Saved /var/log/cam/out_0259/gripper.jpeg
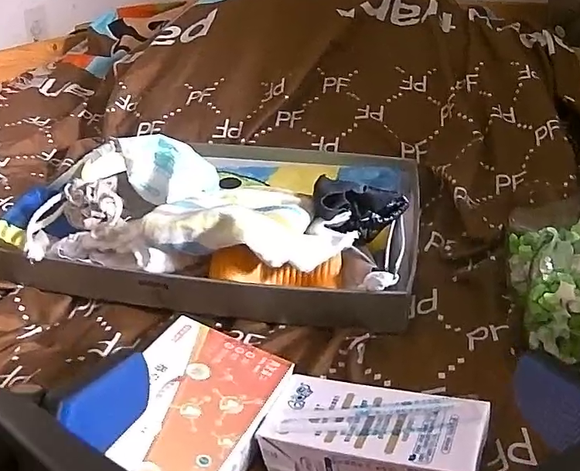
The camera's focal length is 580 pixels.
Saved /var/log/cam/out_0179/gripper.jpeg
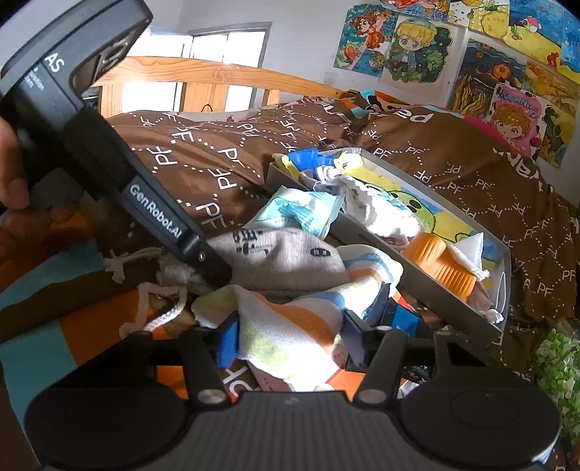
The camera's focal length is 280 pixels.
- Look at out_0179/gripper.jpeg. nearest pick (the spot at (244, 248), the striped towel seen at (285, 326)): striped towel seen at (285, 326)
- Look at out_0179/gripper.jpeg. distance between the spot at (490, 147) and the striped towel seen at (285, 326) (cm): 67.9
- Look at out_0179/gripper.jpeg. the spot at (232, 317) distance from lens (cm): 13.1
